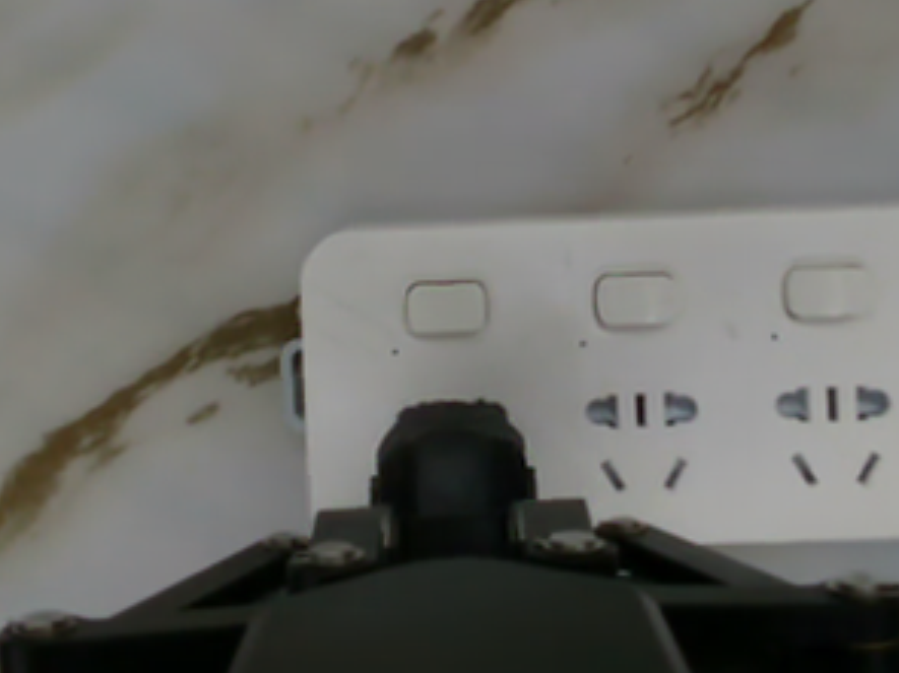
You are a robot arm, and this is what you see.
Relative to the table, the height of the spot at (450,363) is 3 inches.
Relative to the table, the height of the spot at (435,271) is 3 inches.
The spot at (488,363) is 3 inches above the table.
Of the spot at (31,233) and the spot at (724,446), the spot at (724,446) is higher.
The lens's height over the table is 13 inches.
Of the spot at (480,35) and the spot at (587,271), the spot at (480,35) is lower.
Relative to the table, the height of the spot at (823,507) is 3 inches.
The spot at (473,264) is 3 inches above the table.
